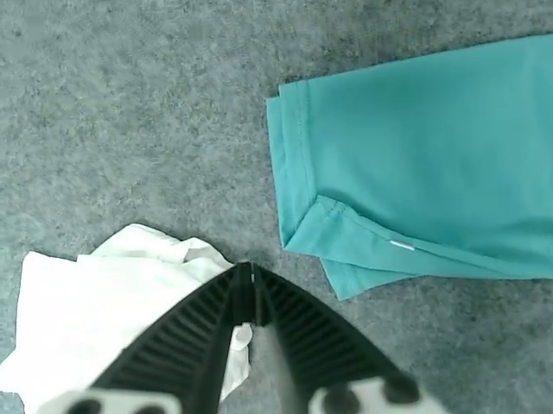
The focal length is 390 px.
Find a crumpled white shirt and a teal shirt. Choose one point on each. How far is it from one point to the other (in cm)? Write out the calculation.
Crumpled white shirt: pixel (113, 302), depth ≈ 25.2 cm
Teal shirt: pixel (423, 181), depth ≈ 25.1 cm
Gap in the image plane ≈ 21.4 cm
Depth gap = 25.2 - 25.1 = 0.1 cm
Distance = sqrt(gap in the image plane^2 + depth gap^2) = sqrt(21.4^2 + 0.1^2) = 21.4 cm
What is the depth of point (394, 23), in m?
0.25
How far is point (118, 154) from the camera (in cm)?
27.2
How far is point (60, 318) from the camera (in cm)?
27.2
